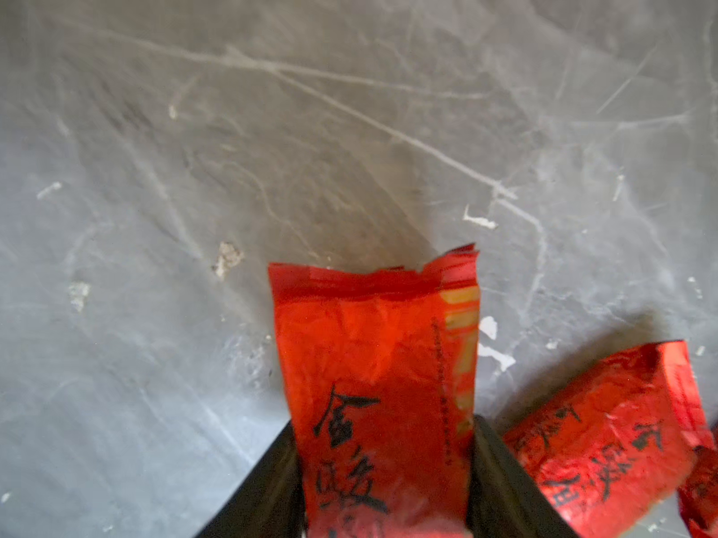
farther one between the spot at <711, 234> and the spot at <607, 25> = The spot at <711, 234>.
nearer item, the spot at <709, 475> vs the spot at <571, 418> = The spot at <571, 418>.
the spot at <501, 27> camera depth = 90 mm.
range to the spot at <176, 287> = 100 mm.
the spot at <176, 287> to the spot at <711, 234> straight line = 207 mm.
the spot at <571, 418> distance from the spot at <501, 27> = 130 mm.
camera range to the spot at <216, 89> = 88 mm.
